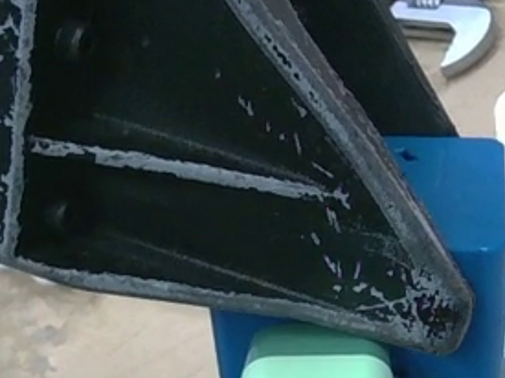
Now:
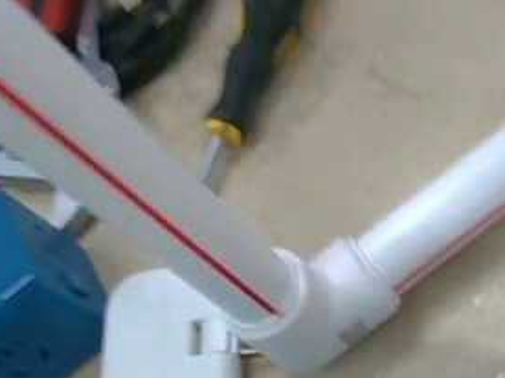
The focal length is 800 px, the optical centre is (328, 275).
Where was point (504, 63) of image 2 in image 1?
out of view
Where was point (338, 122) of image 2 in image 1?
out of view
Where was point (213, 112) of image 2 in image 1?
out of view
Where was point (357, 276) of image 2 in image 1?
out of view
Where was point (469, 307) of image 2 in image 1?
out of view
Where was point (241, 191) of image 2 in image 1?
out of view
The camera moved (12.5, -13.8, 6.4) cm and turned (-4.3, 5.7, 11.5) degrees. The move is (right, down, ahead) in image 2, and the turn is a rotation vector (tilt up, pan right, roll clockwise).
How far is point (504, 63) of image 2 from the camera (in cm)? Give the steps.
Match in image 1: out of view, so can't triangulate
Depth by eye ~ 32.7 cm
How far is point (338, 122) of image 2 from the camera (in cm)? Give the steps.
Match in image 1: out of view, so can't triangulate
Depth by eye ~ 34.8 cm
